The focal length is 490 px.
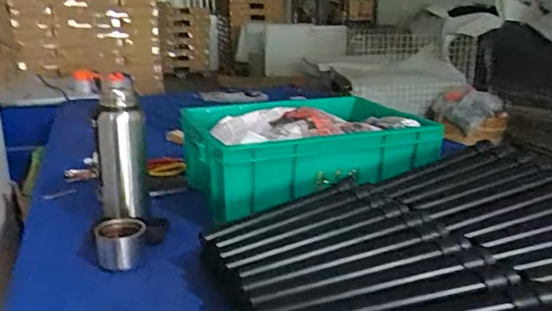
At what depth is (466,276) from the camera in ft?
1.545

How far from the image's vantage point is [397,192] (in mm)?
669

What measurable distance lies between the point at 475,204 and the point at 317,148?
0.760ft

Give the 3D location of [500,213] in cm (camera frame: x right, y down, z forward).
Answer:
(27.5, 7.1, 59.6)

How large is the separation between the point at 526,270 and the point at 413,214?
0.490 feet

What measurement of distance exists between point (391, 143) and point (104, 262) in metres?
0.464

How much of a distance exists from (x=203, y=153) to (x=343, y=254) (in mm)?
313

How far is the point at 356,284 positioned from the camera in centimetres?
48.4

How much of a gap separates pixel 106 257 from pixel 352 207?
1.064 ft

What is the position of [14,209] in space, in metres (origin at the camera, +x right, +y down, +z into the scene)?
(-0.816, 0.167, 1.516)

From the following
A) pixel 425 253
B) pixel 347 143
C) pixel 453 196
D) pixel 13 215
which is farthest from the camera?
pixel 13 215

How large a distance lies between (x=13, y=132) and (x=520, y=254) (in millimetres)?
1682

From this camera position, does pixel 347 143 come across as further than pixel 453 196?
Yes

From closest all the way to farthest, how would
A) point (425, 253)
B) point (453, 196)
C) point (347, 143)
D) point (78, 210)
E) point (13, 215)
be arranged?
point (425, 253) → point (453, 196) → point (347, 143) → point (78, 210) → point (13, 215)

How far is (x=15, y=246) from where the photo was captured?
1510 mm

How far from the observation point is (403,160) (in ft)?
2.696

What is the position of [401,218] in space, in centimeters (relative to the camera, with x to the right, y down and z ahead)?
(15.6, 7.8, 60.2)

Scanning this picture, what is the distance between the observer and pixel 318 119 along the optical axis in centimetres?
84.8

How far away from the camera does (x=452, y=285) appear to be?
46.1 centimetres

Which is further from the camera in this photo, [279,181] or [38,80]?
[38,80]

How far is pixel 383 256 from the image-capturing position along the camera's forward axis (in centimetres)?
52.3

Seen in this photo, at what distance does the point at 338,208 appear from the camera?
643 millimetres

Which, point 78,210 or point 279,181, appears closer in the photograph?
point 279,181
